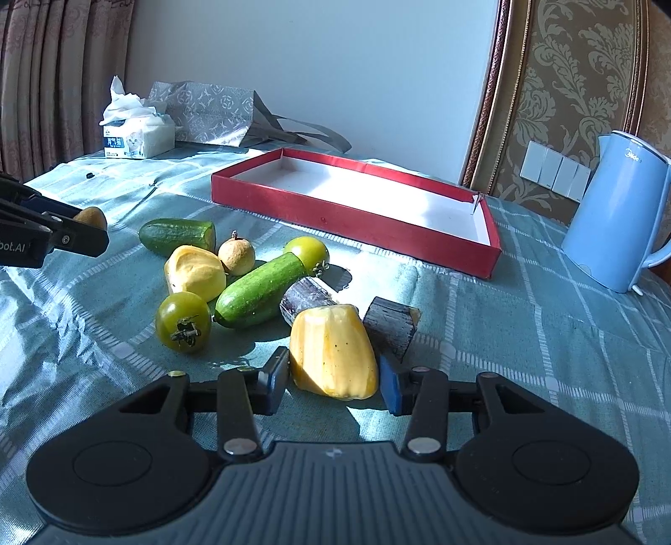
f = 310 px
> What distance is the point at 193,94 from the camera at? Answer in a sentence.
Its depth is about 51.4 centimeters.
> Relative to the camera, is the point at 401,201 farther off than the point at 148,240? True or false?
True.
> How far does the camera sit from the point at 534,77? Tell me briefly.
Depth: 46.4 centimeters.
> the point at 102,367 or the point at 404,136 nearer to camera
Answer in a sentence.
The point at 102,367 is nearer.
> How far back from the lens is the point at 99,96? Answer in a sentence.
It's 76.0 centimeters away.
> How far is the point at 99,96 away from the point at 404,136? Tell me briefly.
approx 107.6 centimeters
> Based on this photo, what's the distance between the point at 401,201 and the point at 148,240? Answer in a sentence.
I get 31.5 centimeters.
